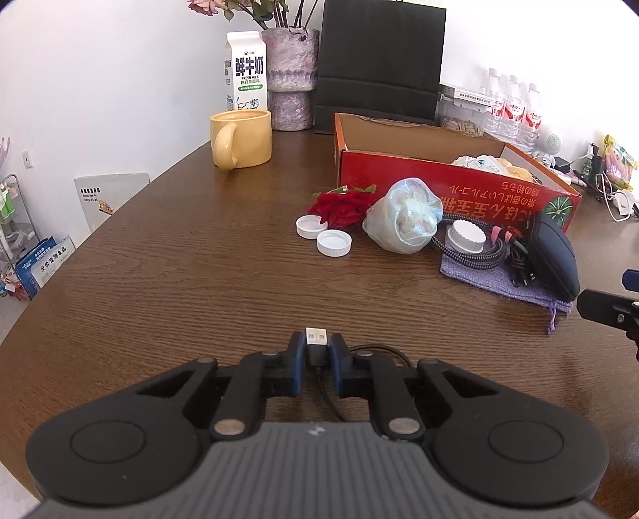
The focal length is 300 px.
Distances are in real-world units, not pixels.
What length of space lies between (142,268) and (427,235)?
0.810 ft

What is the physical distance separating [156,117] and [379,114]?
640 millimetres

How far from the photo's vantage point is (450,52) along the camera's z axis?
0.527 m

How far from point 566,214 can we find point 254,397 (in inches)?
16.44

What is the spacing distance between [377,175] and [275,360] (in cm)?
22.9

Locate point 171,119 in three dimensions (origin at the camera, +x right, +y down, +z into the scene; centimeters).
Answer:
(-42.7, -42.7, 71.5)

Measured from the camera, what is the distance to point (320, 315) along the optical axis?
0.204 m

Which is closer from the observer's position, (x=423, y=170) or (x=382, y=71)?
(x=423, y=170)

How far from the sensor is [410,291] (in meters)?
0.226

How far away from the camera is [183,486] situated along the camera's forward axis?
0.038 m

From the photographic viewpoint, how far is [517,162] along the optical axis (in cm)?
41.1

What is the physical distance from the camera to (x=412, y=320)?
0.202 m

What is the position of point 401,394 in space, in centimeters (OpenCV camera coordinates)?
(2.3, 3.5, 7.3)

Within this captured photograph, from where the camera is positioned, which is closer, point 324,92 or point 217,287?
point 217,287

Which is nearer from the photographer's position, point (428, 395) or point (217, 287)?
point (428, 395)

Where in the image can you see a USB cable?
(317, 343)

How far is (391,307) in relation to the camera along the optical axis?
0.212 metres

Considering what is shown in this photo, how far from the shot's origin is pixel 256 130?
1.290ft
